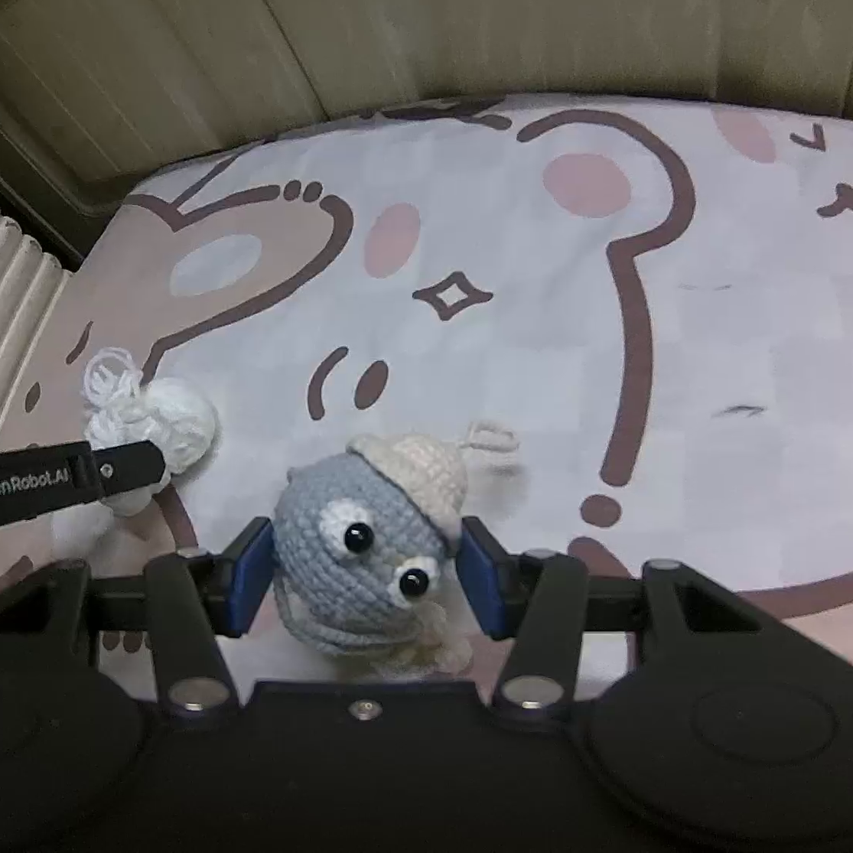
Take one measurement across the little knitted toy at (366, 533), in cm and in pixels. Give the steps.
True size ≈ 4.2 cm
Edge pixels: (275, 514), (454, 553)
Size in the image = √((454 − 275)² + (553 − 514)²) = 183 px
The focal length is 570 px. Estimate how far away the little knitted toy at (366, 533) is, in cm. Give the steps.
Depth = focal length × true size ÷ size in the image = 570 × 4.2 ÷ 183 = 13.1 cm
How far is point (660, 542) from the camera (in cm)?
17.3
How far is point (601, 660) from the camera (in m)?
0.155
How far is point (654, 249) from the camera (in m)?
0.227
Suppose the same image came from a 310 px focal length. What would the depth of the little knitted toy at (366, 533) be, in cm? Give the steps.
Depth = focal length × true size ÷ size in the image = 310 × 4.2 ÷ 183 = 7.1 cm
